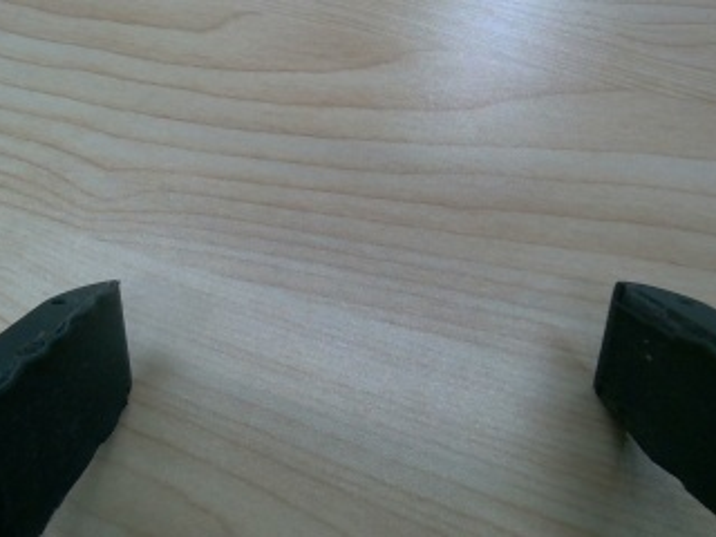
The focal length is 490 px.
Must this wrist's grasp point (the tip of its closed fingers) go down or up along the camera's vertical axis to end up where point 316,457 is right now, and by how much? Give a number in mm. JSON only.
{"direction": "down", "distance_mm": 29}

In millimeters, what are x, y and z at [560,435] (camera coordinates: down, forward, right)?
(32, 95, 38)

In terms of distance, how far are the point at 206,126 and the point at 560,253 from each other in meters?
0.092

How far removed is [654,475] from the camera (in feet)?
0.305

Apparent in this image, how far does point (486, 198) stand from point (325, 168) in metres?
0.039

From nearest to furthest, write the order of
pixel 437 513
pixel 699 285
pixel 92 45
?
pixel 437 513, pixel 699 285, pixel 92 45

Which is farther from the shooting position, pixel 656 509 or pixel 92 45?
pixel 92 45

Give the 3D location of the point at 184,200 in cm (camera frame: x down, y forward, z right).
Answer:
(-1.6, 11.3, -4.1)

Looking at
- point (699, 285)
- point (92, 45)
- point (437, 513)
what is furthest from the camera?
point (92, 45)

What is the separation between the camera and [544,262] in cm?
11.2

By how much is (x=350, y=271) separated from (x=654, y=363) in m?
0.057

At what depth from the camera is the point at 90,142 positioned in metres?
0.119

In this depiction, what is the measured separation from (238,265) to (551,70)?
10.3 cm

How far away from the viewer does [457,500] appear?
8.8 centimetres

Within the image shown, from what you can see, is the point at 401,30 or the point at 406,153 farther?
the point at 401,30

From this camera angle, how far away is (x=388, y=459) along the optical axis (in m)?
0.090

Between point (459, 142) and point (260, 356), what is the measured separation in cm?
7.4

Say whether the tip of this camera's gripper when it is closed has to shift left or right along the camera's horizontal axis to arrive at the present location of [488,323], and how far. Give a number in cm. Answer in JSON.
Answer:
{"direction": "right", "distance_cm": 2.7}

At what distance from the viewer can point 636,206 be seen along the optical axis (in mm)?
121

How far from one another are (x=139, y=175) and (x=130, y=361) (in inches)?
1.84

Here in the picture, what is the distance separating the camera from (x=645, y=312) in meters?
0.076

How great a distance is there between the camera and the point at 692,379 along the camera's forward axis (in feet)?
0.226

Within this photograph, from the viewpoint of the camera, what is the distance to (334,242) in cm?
11.0

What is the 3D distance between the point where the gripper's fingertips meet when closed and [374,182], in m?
0.028

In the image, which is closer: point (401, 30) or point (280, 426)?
point (280, 426)

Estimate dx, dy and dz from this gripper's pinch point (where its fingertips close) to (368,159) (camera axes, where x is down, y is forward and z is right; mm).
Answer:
(-33, 9, 2)

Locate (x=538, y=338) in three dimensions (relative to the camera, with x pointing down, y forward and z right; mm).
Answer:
(15, 103, 37)
